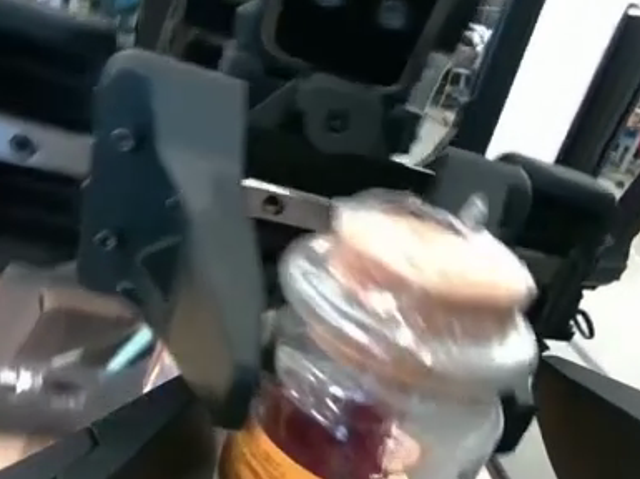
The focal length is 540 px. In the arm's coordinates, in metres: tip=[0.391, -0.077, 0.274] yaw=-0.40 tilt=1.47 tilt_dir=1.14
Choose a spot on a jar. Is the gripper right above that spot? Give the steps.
Jar: pixel (371, 396)
Where the gripper would land: below the picture
Gap right in the picture ≈ -0.009 m
Gap up in the picture ≈ -0.027 m, ignoring height (the point only appears above the landing spot because of the viewpoint)
Picture right, in the arm's axes = (cos(yaw), sin(yaw)) = (cos(-0.40), sin(-0.40)) = (0.921, -0.389)
Picture up, in the arm's axes = (-sin(yaw), cos(yaw)) = (0.389, 0.921)
Move = gap right * picture right + gap up * picture up = -0.009 * (0.921, -0.389) + (-0.027) * (0.389, 0.921) = (-0.019, -0.021) m
Goal = tip + move = (0.391, -0.077) + (-0.019, -0.021) = (0.372, -0.098) m
Length of the move = sqrt((-0.019)^2 + (-0.021)^2) = 0.028 m
Lined up (within 0.02 m)? 0.028 >= 0.02, so no
